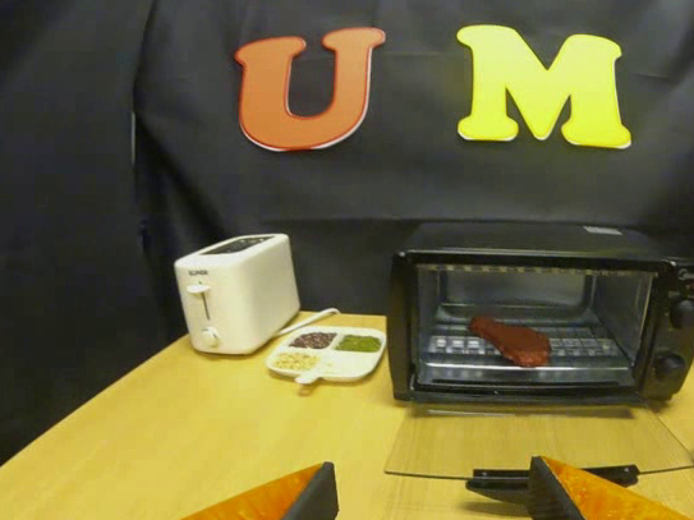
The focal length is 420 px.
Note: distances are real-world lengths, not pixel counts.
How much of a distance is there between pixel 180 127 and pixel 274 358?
1.848 feet

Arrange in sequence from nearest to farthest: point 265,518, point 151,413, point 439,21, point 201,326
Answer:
1. point 265,518
2. point 151,413
3. point 201,326
4. point 439,21

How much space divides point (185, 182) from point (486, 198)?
1.922 feet

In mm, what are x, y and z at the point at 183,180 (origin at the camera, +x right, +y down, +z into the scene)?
(-343, -186, 785)

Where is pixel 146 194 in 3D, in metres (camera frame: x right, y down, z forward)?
(-0.436, -0.162, 0.793)

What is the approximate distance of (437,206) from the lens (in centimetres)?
69.3

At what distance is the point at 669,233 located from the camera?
0.579 m

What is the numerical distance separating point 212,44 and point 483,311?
0.799 m

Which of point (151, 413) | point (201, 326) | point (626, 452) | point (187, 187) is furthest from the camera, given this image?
point (187, 187)

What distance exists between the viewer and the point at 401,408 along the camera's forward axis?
1.358 ft

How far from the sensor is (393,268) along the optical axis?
1.258 ft

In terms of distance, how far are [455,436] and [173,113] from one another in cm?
81.4

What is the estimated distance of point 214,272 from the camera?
0.517 m

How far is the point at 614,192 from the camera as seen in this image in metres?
0.601

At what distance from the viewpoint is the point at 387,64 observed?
685 mm

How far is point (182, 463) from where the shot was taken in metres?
0.329

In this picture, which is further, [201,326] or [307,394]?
[201,326]

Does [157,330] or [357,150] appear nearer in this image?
[357,150]

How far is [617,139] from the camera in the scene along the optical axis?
1.932 ft

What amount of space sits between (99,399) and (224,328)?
21.7cm

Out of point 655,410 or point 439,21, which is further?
point 439,21

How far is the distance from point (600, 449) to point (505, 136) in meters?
0.582

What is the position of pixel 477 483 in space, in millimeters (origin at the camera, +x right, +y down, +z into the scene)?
(88, 186, 246)
